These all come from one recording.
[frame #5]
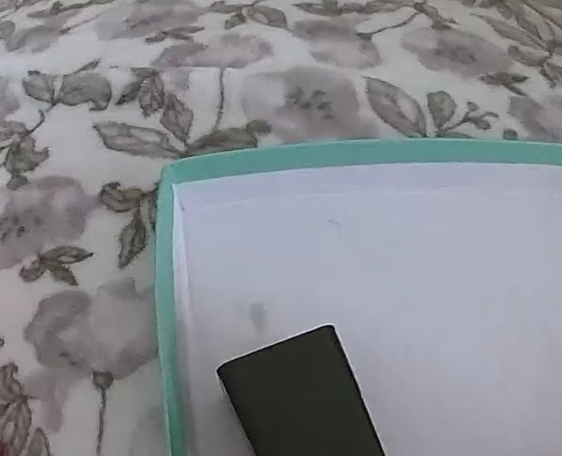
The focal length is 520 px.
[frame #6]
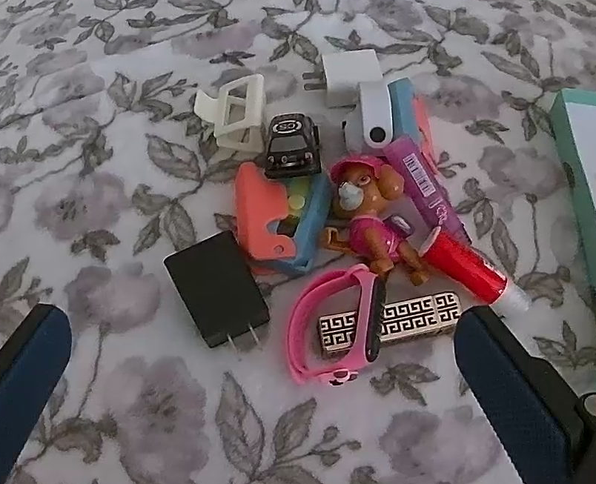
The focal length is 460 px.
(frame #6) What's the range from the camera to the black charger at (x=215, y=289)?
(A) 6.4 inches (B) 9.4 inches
(B) 9.4 inches
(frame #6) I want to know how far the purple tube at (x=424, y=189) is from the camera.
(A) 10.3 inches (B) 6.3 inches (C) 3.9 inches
(A) 10.3 inches
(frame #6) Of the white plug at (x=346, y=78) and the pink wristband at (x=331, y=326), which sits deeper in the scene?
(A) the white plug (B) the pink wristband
(A) the white plug
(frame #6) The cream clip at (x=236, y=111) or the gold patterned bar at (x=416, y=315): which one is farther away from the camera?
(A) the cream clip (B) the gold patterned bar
(A) the cream clip
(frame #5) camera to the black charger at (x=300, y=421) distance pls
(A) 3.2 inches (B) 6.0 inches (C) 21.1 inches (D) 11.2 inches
(B) 6.0 inches
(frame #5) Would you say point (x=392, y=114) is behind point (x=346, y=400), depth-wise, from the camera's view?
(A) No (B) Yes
(B) Yes
